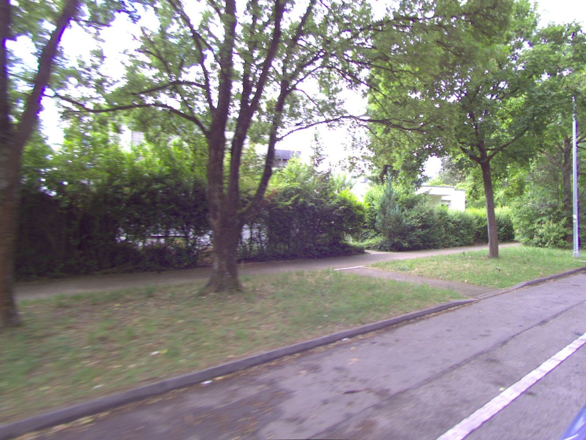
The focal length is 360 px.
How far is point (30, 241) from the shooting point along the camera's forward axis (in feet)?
32.3

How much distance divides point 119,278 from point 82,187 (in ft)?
8.01

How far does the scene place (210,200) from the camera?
254 inches

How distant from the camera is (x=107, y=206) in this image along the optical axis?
946 centimetres

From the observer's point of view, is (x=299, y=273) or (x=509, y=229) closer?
(x=299, y=273)

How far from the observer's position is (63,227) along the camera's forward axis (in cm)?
913

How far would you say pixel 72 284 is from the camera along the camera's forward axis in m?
7.83

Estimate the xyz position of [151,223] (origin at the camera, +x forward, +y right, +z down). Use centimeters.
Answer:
(989, -375, 8)

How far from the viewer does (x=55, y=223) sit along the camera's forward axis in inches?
387

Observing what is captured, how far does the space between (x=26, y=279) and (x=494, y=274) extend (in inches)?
434

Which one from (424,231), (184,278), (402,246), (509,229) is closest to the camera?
(184,278)

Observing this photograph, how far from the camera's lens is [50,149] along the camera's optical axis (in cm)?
969

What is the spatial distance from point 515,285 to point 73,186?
1071 cm

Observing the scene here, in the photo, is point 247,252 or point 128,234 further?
point 247,252

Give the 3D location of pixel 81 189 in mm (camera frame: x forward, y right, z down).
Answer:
(9098, -5128, -730)

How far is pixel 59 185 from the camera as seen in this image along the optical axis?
9336 mm

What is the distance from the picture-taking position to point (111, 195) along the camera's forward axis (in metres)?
9.33

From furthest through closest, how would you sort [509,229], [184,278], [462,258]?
1. [509,229]
2. [462,258]
3. [184,278]

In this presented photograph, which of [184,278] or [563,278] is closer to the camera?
[184,278]

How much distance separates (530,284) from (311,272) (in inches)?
203

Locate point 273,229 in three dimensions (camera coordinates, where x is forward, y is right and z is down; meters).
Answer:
(12.25, -0.65, 0.30)

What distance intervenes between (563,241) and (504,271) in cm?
978

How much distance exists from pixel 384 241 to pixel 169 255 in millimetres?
10080
